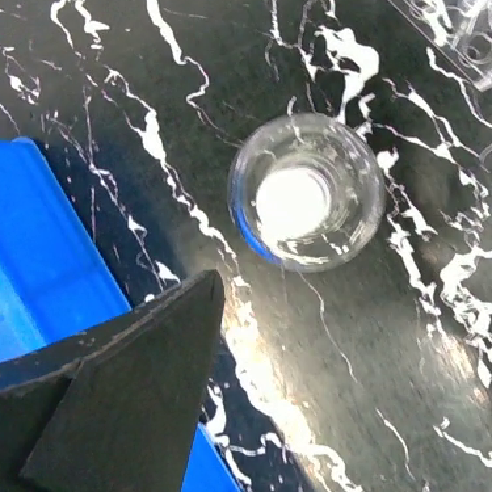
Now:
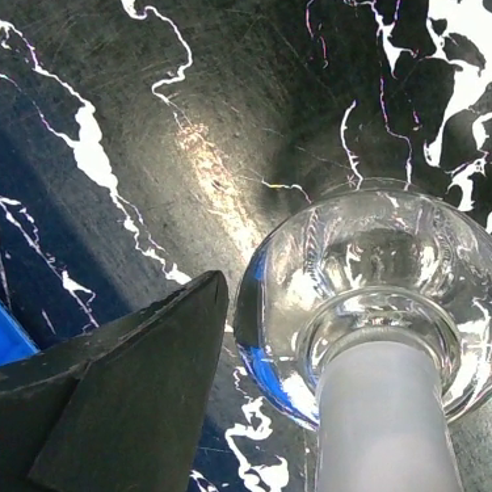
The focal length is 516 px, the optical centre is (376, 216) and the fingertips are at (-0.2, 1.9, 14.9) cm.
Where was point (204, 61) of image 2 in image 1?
[214, 82]
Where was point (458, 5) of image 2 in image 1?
[342, 42]
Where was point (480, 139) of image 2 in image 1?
[365, 112]
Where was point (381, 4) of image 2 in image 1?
[303, 46]
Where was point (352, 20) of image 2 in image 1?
[289, 54]
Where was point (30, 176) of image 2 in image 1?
[117, 155]
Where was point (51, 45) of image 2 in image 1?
[136, 80]
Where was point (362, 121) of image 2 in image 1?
[299, 107]
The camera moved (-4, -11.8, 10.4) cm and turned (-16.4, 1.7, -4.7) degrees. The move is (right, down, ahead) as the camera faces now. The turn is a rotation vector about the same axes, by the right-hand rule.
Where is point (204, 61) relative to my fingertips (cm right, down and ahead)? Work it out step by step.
Same point in image 1: (214, 82)
Lens distortion: small
Without the rotation = (214, 82) rotated by (16.4, -1.7, 4.7) degrees = (194, -112)
Disparity in y = -112 - 61 = -173 px
Pixels from centre = -112 - 216 = -328 px
Depth = (focal length * move down - pixels from centre * move ahead) / disparity = (516 * (-11.8) - (-328) * 10.4) / (-173) = (-6088.8 - (-3411.2)) / (-173) = -2677.6 / (-173) = 15.5 cm
Right of the camera = (x - centre x) * depth / focal length = (204 - 376) * 15.5 / 516 = -5.2 cm
Down from the camera = (y - centre y) * depth / focal length = (61 - 216) * 15.5 / 516 = -4.7 cm
From the fingertips = (right, down, depth) - fingertips = (-5.2, -4.7, 15.5) - (-0.2, 1.9, 14.9) = (-5.0, -6.6, 0.6) cm
If I closed now, would that point be between the fingertips? no
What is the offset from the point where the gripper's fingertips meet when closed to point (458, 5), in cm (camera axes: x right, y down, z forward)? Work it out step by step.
Same point in image 1: (342, 42)
Lens distortion: small
Without the rotation = (342, 42) rotated by (16.4, -1.7, 4.7) degrees = (343, -150)
Disparity in y = -150 - 5 = -155 px
Pixels from centre = -150 - 216 = -366 px
Depth = (focal length * move down - pixels from centre * move ahead) / disparity = (516 * (-11.8) - (-366) * 10.4) / (-155) = (-6088.8 - (-3806.4)) / (-155) = -2282.4 / (-155) = 14.7 cm
Right of the camera = (x - centre x) * depth / focal length = (458 - 376) * 14.7 / 516 = 2.3 cm
Down from the camera = (y - centre y) * depth / focal length = (5 - 216) * 14.7 / 516 = -6.0 cm
From the fingertips = (right, down, depth) - fingertips = (2.3, -6.0, 14.7) - (-0.2, 1.9, 14.9) = (2.5, -7.9, -0.2) cm
If I closed now, would that point be between the fingertips? no
